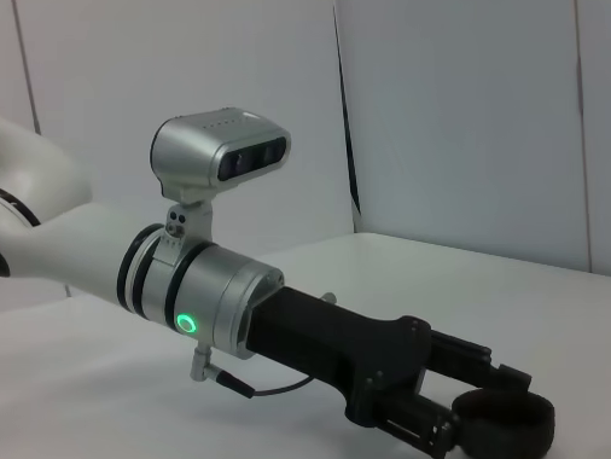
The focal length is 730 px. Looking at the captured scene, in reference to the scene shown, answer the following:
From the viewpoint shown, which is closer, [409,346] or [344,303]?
[409,346]

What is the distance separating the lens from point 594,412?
1.423 feet

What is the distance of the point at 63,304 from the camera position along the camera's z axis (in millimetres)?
838

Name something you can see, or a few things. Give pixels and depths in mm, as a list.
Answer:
- teacup [501,429]: 363 mm

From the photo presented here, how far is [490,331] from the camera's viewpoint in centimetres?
58.8

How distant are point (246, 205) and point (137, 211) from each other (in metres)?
0.145

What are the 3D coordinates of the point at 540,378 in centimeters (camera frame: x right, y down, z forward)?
(15.6, 9.9, 49.0)

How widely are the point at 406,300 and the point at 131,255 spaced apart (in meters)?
0.336

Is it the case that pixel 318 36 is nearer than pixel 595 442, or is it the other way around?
pixel 595 442

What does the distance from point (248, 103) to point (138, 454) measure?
1.875ft

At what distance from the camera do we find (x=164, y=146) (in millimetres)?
394

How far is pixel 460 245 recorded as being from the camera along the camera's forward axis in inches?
34.36

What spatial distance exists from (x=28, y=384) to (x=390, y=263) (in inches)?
16.58

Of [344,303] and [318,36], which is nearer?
[344,303]

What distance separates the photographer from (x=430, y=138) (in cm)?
87.5

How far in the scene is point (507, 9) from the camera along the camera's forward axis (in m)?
0.728

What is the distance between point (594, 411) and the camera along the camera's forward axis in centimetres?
43.6

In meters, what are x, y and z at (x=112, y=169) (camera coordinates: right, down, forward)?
(-0.227, -0.070, 0.864)
